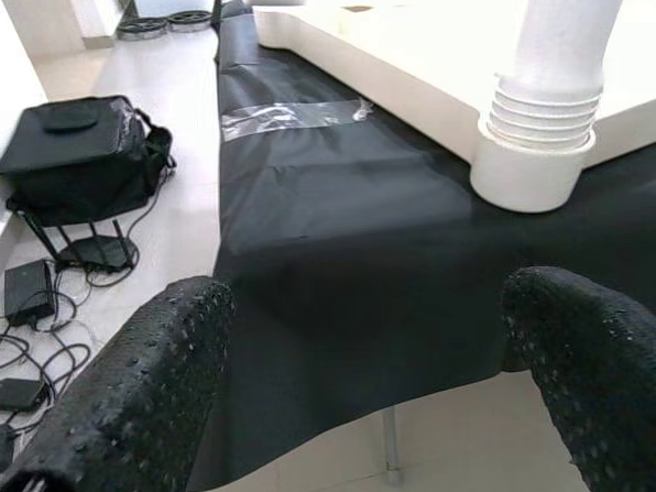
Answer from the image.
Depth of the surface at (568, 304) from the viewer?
3.1 inches
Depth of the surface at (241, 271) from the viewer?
9.6 inches
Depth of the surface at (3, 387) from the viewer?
37.2 inches
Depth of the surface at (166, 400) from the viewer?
2.6 inches
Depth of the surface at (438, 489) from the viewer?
31.4 inches
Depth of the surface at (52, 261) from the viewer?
49.0 inches
